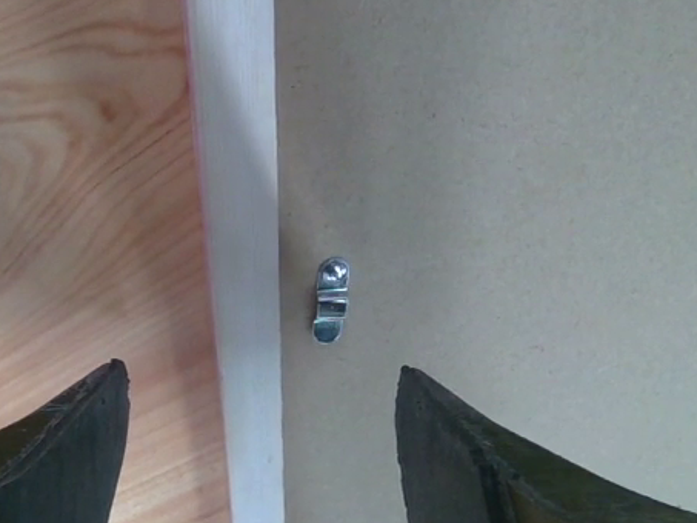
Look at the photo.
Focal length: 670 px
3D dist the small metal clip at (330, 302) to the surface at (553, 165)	2.5in
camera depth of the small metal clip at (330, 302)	6.8in
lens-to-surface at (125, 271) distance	6.1in
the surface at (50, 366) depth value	6.4in
